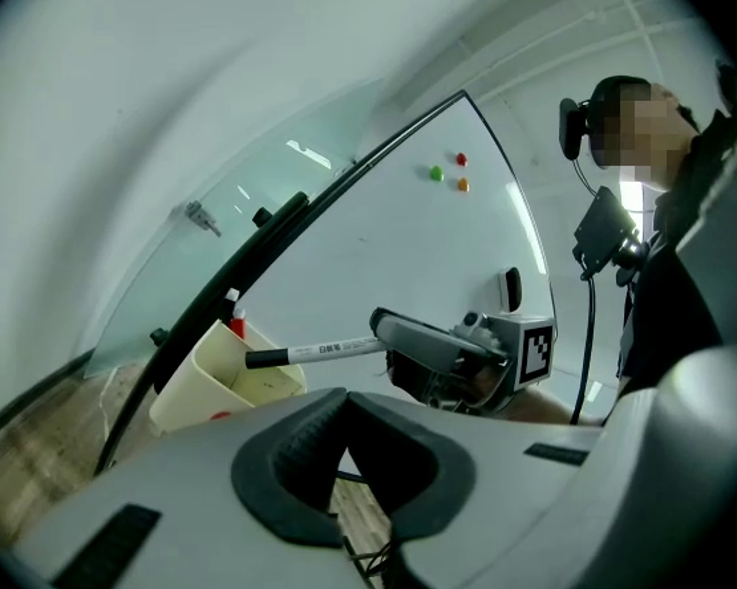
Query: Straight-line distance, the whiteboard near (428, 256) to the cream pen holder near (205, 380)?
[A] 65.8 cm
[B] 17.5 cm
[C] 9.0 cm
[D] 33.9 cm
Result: D
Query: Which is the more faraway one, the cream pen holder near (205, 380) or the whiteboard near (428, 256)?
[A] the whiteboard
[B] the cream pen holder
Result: A
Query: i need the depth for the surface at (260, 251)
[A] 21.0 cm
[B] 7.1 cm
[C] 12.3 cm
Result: A
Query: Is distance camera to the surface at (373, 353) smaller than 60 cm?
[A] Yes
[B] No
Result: A
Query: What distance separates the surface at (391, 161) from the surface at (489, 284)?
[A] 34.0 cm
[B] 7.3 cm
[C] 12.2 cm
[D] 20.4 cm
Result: A
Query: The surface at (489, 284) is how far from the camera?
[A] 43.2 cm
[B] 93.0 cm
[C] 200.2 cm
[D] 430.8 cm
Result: A
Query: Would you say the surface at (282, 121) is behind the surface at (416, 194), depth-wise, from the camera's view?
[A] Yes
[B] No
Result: A
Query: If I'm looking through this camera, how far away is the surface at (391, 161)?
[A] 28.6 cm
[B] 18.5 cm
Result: A
